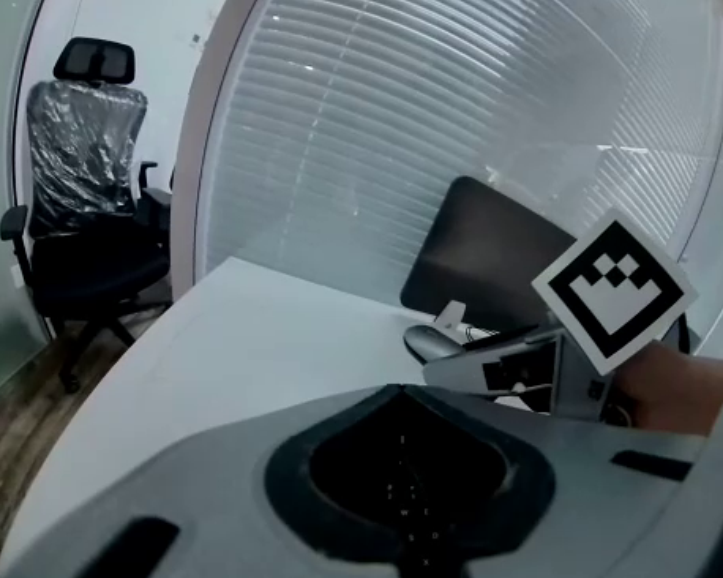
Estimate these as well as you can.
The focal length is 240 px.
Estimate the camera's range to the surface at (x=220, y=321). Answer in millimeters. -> 273 mm
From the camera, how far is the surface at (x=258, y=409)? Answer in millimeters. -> 203 mm
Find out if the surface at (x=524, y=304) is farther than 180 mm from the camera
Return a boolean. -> True
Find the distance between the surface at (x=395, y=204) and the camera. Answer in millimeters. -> 360 mm
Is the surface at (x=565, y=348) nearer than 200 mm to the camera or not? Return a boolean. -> True
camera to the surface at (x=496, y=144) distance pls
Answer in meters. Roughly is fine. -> 0.30 m
